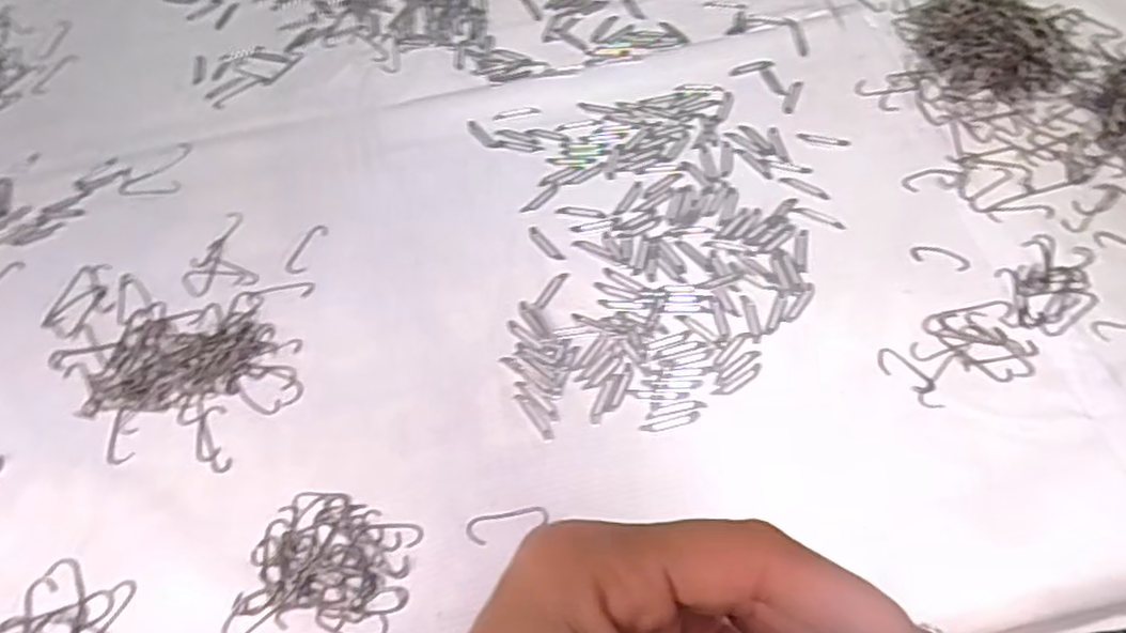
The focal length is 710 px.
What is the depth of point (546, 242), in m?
0.45
